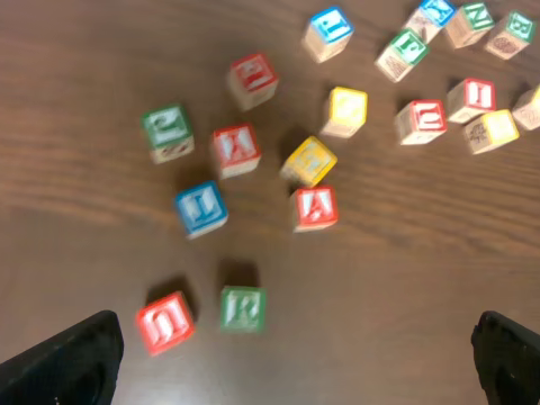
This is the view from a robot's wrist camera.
Input: Does the yellow-topped cube at (311, 161) have a width larger than 7.3 cm? Answer yes or no.
Output: no
Input: Order the yellow-topped cube at (311, 161) and the red-lettered cube at (165, 325) by distance to the camera: which is closest? Reply in plain English.
Output: Should be the red-lettered cube.
